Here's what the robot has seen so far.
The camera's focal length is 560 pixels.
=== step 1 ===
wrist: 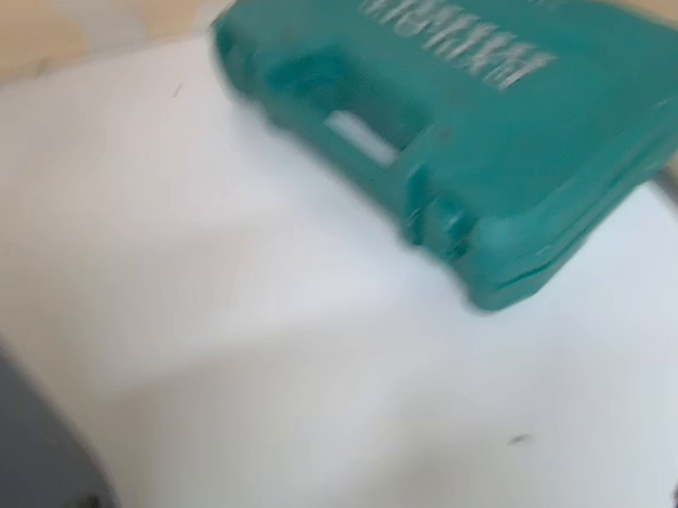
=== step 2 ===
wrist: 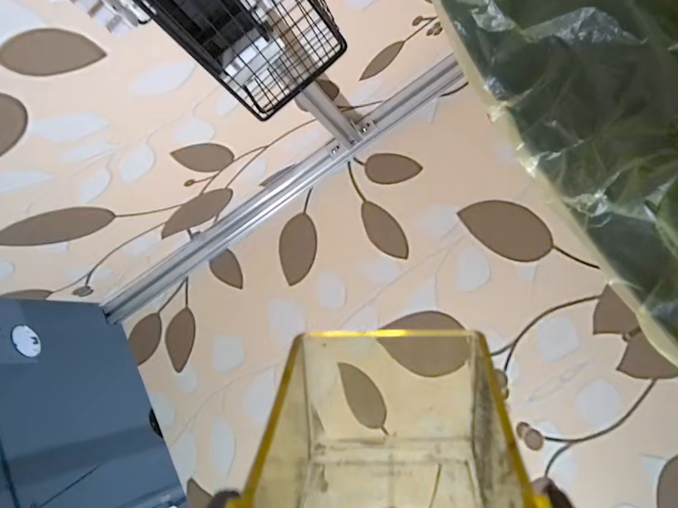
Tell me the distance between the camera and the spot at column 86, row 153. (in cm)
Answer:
68.5
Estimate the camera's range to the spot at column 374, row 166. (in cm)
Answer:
93.3
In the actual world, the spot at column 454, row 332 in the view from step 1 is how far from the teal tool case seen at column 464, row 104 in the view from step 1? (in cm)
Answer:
9.6
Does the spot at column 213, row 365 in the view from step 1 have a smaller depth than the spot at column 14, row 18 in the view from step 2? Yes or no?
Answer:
yes
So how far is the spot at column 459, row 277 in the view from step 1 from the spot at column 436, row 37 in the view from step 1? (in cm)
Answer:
11.8
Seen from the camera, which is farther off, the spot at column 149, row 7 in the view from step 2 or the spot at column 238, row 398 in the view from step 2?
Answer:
spot at column 238, row 398 in the view from step 2
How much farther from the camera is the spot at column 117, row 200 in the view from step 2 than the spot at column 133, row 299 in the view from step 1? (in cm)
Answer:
52.2
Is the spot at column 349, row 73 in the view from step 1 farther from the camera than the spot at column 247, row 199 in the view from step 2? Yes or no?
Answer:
no
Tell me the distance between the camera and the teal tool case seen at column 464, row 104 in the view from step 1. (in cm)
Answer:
24.5
